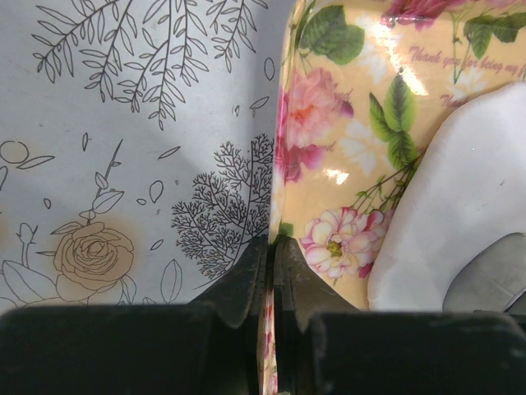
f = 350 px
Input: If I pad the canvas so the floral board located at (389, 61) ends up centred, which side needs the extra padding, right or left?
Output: right
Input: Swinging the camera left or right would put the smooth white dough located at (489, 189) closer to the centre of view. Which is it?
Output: right
